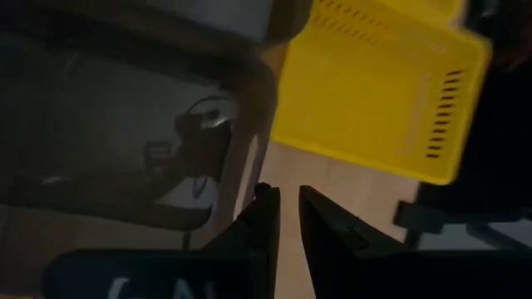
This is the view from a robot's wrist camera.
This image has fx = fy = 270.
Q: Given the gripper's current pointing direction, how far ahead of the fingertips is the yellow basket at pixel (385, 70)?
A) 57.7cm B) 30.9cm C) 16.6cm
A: C
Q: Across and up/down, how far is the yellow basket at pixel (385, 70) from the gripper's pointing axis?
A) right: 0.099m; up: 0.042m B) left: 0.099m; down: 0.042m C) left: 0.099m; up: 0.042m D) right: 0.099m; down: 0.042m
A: A
